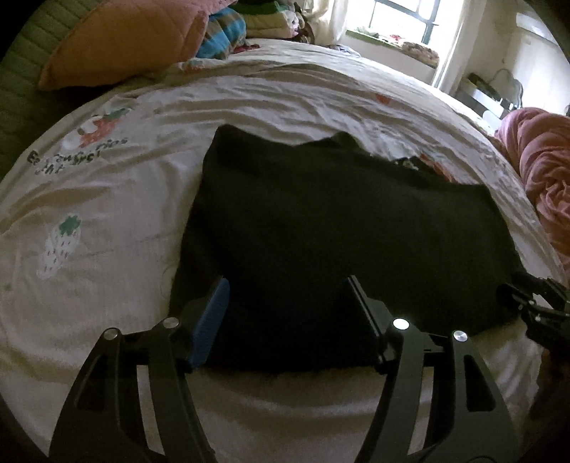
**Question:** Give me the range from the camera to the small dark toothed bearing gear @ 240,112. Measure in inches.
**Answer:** I can't answer that: there isn't a small dark toothed bearing gear in the photo.

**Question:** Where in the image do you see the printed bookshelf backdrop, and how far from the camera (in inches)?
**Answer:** The camera can't see the printed bookshelf backdrop from here.

**Question:** Any idea how far the spot at 376,360 is from the spot at 417,227? Measure in inches.
**Answer:** around 5.9 in

**Question:** How much distance separates the camera from the black knit garment @ 338,242? Measure in inches.
**Answer:** around 5.9 in

**Question:** Give a pixel on a cream strawberry-print bedsheet, and its distance along the optical axis in inches.
**Answer:** 118,221, 6.1 in

**Question:** Camera distance of the spot at 204,132? Measure in inches.
**Answer:** around 9.7 in

